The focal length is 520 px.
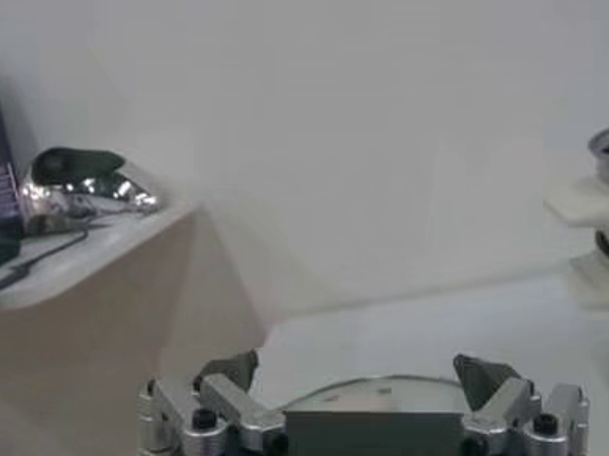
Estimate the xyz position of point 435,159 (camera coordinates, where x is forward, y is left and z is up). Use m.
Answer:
(0.710, -0.182, 0.095)

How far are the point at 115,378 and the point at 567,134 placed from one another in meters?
0.805

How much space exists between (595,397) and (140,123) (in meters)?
0.671

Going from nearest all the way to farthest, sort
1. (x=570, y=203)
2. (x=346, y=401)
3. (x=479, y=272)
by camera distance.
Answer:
(x=570, y=203), (x=346, y=401), (x=479, y=272)

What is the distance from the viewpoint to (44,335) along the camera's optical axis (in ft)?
2.955

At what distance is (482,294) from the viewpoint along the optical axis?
0.709 metres

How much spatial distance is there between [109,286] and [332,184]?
1.317 ft

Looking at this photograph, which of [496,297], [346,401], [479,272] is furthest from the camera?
[479,272]

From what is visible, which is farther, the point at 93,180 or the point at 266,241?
the point at 266,241

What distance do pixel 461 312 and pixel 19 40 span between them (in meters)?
0.735

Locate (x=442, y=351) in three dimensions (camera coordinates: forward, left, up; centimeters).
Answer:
(59.0, -16.2, -14.4)

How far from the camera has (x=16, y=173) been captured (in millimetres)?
789

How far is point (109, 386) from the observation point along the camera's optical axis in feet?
2.969

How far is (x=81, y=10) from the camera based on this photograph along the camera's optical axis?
0.748 m

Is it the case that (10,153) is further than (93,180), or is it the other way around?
(10,153)

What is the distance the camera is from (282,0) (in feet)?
2.281

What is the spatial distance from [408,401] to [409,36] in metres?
0.459

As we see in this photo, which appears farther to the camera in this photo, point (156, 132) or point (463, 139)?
point (156, 132)

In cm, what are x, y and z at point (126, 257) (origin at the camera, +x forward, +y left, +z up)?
(83.2, 27.7, -4.6)

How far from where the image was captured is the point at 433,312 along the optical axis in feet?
2.277

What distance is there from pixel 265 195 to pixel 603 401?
505mm

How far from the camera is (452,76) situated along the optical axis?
0.679m

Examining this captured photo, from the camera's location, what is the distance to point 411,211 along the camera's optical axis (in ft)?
2.409
